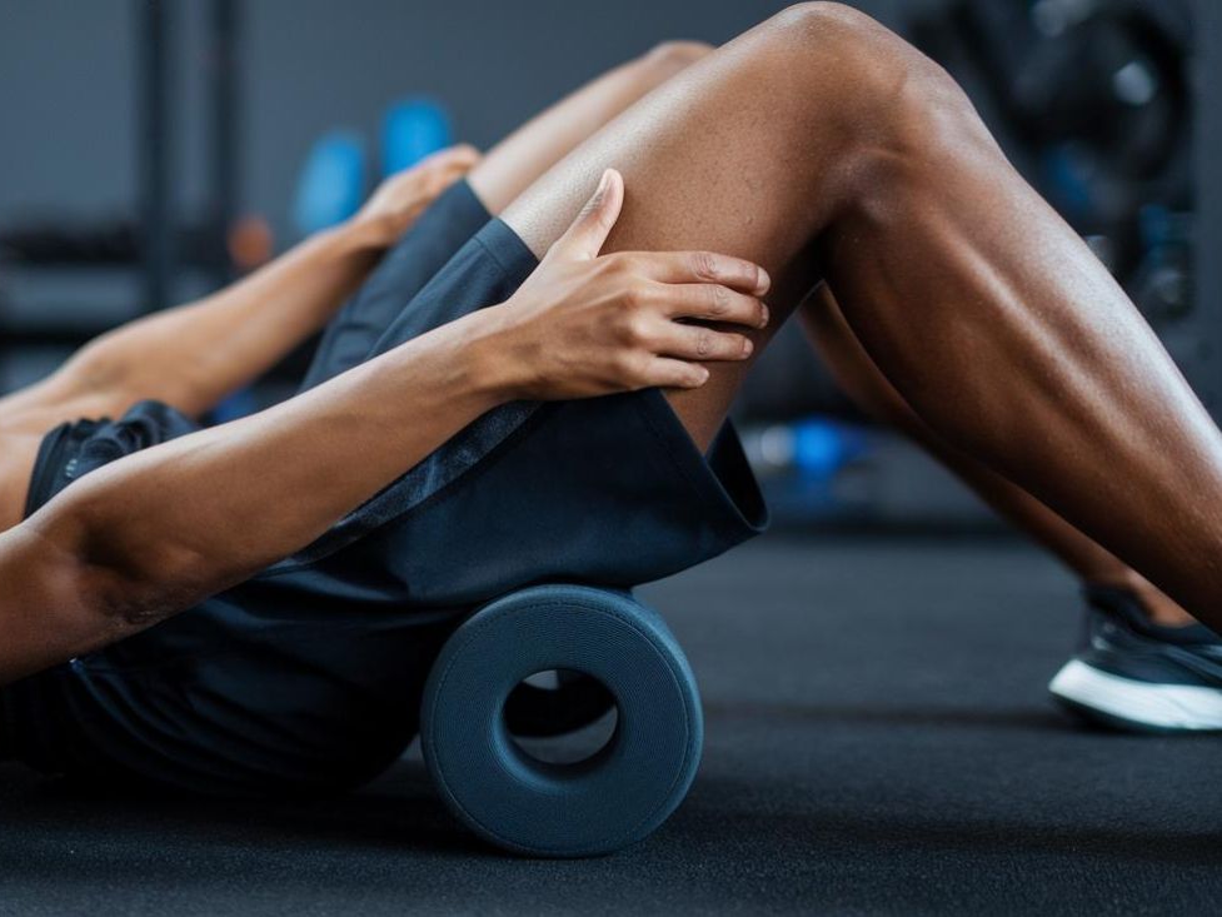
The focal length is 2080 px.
* **the foam roller - width:** 13.9 cm
* **est. distance the black athletic shorts at (382, 564) to the foam roller at (580, 786):** 15.4 cm
